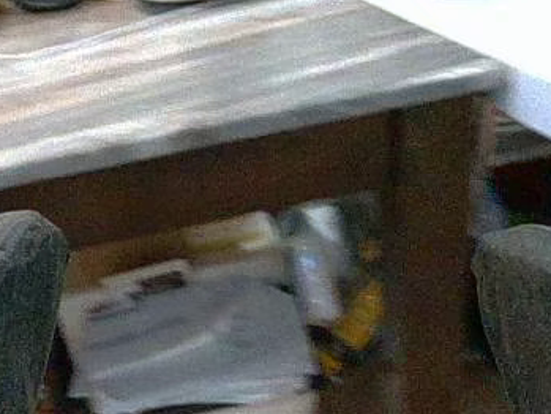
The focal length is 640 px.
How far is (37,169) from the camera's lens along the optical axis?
41.4cm

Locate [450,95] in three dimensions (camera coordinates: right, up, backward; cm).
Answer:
(12.1, 7.8, -46.1)

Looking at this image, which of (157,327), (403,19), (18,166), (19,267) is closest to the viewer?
(19,267)

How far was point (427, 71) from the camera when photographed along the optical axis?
46.4 centimetres

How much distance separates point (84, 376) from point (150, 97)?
52.3cm

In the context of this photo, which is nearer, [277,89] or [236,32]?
[277,89]

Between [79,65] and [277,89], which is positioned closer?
[277,89]

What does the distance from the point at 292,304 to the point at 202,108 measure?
569mm

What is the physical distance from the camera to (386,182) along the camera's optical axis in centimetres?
52.7

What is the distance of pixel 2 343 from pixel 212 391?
0.833 metres

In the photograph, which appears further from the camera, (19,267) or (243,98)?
(243,98)

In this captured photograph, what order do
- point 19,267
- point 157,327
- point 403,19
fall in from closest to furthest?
1. point 19,267
2. point 403,19
3. point 157,327

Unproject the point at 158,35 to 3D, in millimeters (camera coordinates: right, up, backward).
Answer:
(-127, 185, -680)

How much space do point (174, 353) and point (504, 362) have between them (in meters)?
0.835

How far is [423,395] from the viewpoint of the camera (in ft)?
2.108

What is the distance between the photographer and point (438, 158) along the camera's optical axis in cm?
50.4

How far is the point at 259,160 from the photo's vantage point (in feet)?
1.536

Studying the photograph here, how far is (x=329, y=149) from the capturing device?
1.593 ft

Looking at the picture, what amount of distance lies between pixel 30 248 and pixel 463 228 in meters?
0.500

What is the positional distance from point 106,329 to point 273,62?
0.575 m

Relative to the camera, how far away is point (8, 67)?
25.38 inches

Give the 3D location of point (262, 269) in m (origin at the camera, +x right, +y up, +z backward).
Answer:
(-0.022, -0.099, -1.020)

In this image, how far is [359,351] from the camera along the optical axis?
108.7cm
